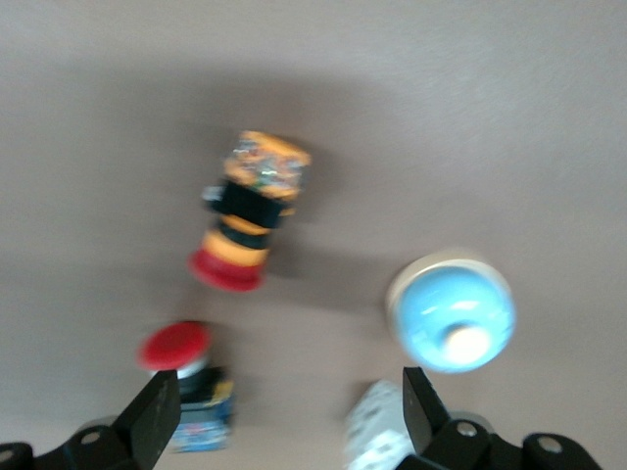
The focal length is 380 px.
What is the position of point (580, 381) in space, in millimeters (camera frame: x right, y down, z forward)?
(167, 91, 236)

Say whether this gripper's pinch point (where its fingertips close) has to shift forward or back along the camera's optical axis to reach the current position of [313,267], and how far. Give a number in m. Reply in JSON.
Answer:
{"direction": "forward", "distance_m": 0.056}

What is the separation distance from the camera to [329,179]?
0.202 m

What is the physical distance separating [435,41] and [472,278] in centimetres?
11.6

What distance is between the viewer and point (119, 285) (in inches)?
9.06

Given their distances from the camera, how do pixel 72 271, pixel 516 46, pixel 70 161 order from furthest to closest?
pixel 72 271, pixel 70 161, pixel 516 46

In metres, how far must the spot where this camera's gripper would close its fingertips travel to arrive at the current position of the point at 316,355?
0.080

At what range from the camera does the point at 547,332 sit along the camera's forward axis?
22.6cm

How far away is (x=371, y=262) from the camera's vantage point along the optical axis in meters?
0.217

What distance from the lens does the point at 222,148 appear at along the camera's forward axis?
199mm

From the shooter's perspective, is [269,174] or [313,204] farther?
[313,204]

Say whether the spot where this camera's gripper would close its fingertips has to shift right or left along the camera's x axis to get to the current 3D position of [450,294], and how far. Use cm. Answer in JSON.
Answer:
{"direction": "right", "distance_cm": 7.8}

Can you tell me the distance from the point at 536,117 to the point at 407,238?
0.286 ft

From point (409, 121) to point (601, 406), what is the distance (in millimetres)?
223

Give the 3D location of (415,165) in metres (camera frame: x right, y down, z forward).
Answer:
(0.052, -0.037, 0.197)

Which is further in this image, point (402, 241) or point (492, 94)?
point (402, 241)

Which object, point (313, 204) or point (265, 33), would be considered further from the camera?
point (313, 204)

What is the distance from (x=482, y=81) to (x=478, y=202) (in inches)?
2.37

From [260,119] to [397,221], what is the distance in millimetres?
90

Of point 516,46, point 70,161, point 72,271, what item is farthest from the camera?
point 72,271

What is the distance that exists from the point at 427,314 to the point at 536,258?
0.075m

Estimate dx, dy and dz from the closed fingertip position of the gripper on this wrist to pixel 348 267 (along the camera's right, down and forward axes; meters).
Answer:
(0.030, -0.042, 0.055)

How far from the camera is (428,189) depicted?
0.201 meters

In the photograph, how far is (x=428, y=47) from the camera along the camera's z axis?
0.178 meters

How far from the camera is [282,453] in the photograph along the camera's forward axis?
0.272 metres

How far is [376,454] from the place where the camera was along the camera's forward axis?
0.694ft

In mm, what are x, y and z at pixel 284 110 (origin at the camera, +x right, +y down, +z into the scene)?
(-16, -64, 191)
